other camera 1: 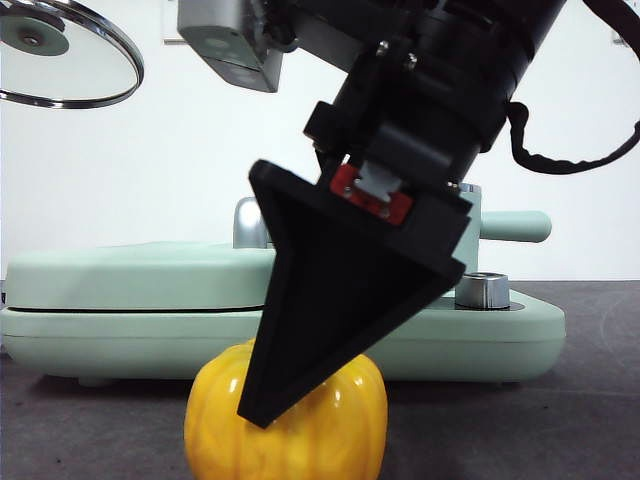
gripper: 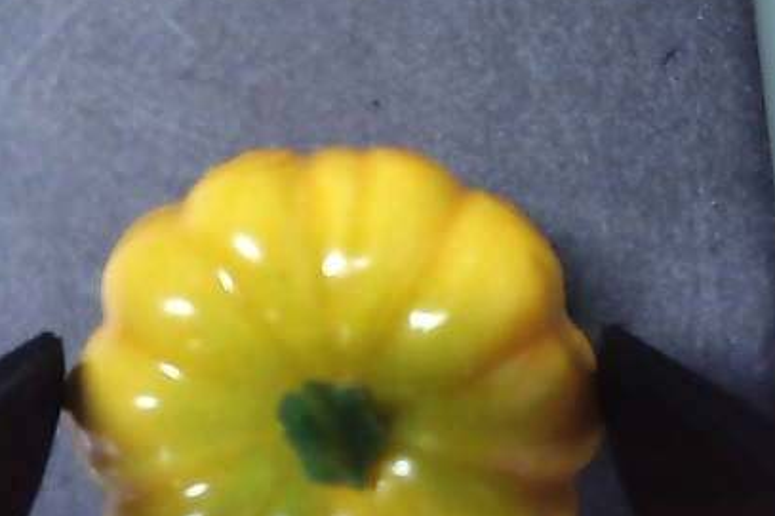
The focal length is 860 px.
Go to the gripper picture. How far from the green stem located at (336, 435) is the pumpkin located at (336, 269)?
19 millimeters or so.
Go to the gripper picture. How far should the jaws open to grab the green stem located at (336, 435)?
Around 12 millimeters, I'd say.
